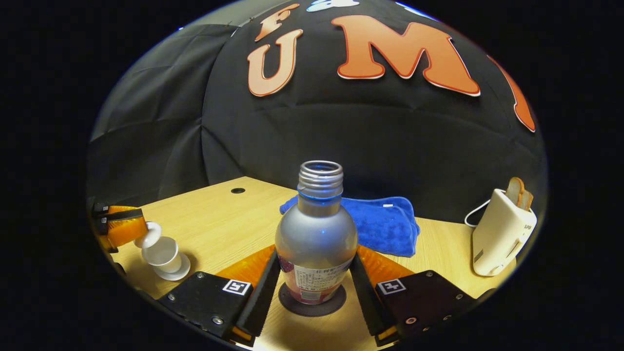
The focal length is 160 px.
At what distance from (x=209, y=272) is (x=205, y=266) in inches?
0.60

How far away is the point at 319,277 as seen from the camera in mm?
82

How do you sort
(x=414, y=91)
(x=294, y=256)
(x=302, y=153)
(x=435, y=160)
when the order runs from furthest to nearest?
(x=302, y=153), (x=435, y=160), (x=414, y=91), (x=294, y=256)

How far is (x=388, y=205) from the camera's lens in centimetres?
37.0

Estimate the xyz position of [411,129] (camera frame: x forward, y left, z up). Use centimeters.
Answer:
(26.3, -19.8, 11.7)

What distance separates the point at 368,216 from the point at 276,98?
45.4 cm

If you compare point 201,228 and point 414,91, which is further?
point 201,228

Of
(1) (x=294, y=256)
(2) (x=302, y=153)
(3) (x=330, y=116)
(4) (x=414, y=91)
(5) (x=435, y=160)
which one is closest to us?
(1) (x=294, y=256)

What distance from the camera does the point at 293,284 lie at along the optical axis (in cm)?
10.0

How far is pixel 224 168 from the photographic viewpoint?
2.310 feet

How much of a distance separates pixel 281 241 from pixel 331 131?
33.6 cm

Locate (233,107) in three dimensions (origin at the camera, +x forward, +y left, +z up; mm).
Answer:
(539, 345, 350)

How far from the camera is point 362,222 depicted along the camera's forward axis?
0.32 m

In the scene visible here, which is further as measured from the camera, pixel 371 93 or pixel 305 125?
pixel 305 125

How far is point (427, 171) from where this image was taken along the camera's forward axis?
0.926 ft

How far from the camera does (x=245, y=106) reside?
50.4 cm

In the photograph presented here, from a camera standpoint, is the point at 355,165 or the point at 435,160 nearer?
the point at 435,160

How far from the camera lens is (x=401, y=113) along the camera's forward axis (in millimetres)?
258

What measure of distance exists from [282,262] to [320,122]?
0.36 metres

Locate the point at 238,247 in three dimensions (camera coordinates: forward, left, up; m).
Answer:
(0.232, 0.136, -0.137)

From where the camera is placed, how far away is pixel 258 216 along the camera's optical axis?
0.34 m

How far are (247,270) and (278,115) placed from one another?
1.526ft

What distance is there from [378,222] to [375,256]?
0.23 metres
